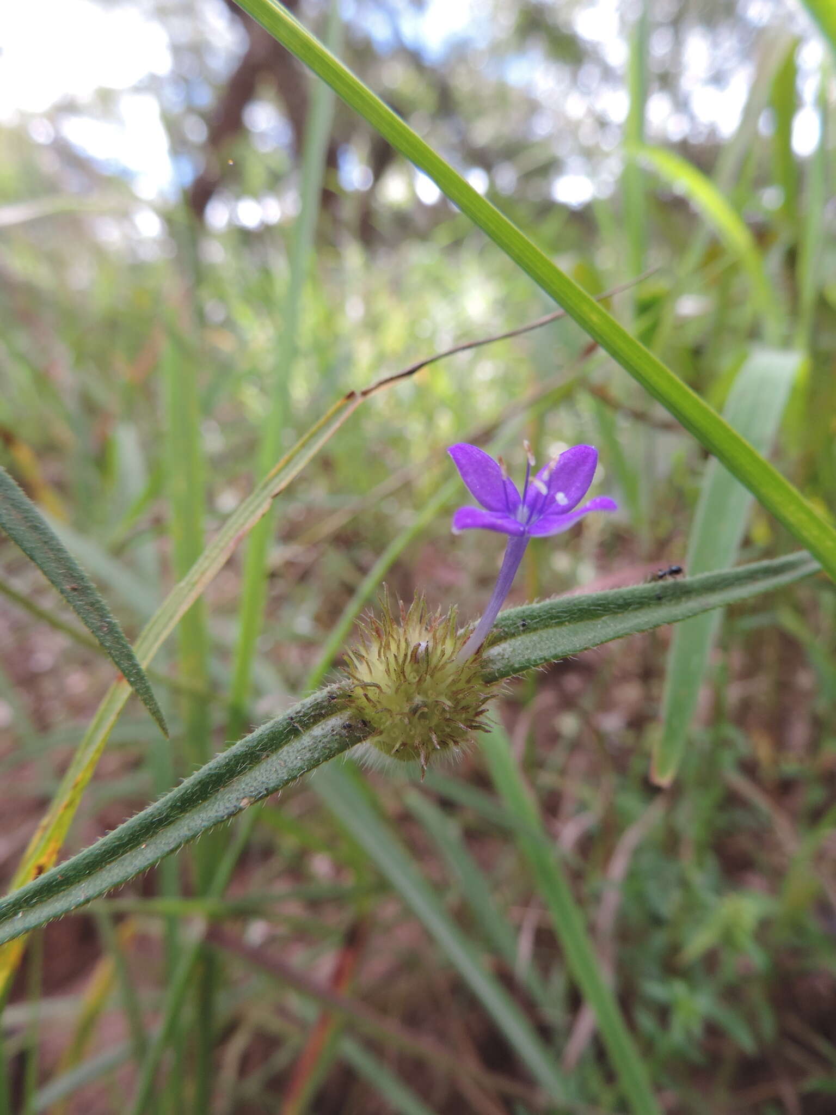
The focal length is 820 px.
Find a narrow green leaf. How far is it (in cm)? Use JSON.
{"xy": [283, 388], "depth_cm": 15.8}
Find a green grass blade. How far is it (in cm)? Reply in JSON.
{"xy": [719, 543], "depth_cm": 11.0}
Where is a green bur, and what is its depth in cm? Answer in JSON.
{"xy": [416, 684], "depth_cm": 7.4}
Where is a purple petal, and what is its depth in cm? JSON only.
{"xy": [569, 519], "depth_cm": 7.2}
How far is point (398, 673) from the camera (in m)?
0.075
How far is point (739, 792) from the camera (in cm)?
19.2
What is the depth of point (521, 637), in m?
0.079
